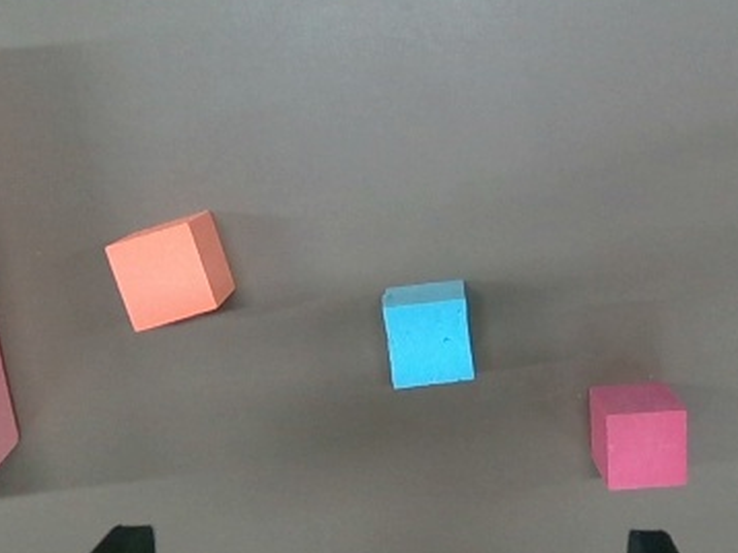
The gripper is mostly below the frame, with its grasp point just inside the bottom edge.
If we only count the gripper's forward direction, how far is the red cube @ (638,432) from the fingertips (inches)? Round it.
16 inches more.

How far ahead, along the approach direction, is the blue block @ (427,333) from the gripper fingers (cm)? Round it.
Looks like 39 centimeters.

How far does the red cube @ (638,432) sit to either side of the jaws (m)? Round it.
Something like 0.15 meters right.

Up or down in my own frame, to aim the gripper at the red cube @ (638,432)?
You'd move down.

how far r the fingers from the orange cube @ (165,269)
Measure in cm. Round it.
The orange cube @ (165,269) is 42 centimeters away.

